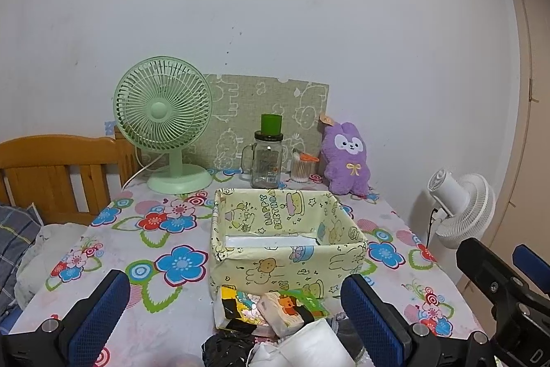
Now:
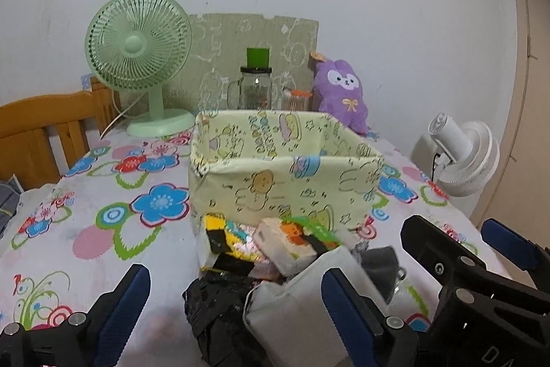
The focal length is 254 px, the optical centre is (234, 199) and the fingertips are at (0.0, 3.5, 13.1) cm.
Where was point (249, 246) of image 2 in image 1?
[254, 312]
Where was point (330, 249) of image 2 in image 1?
[315, 319]
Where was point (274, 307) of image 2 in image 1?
[268, 360]
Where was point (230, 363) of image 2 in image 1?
out of view
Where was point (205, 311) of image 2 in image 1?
[219, 360]
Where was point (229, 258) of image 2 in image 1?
[238, 322]
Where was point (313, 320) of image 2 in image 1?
out of view
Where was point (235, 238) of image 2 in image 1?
[243, 306]
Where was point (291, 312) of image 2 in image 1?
[280, 364]
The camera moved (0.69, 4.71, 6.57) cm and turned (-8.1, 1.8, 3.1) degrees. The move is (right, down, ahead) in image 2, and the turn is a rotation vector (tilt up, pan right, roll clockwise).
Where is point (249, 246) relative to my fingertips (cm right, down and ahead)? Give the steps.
Match in image 1: (254, 312)
Lens distortion: too large to triangulate
Estimated depth ≈ 21.8 cm
Right of the camera = (x - centre x) * depth / focal length = (249 - 234) * 21.8 / 254 = 1.3 cm
Down from the camera = (y - centre y) * depth / focal length = (246 - 199) * 21.8 / 254 = 4.0 cm
Offset = (right, down, depth) - fingertips = (1.3, 4.0, 21.8) - (0.0, 3.5, 13.1) = (1.3, 0.5, 8.7) cm
Between the fingers? no
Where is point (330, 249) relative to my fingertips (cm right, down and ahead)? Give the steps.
Match in image 1: (315, 319)
Lens distortion: too large to triangulate
Estimated depth ≈ 20.4 cm
Right of the camera ≈ 8.3 cm
Down from the camera ≈ 4.3 cm
Offset = (right, down, depth) - fingertips = (8.3, 4.3, 20.4) - (0.0, 3.5, 13.1) = (8.3, 0.8, 7.3) cm
Between the fingers? no
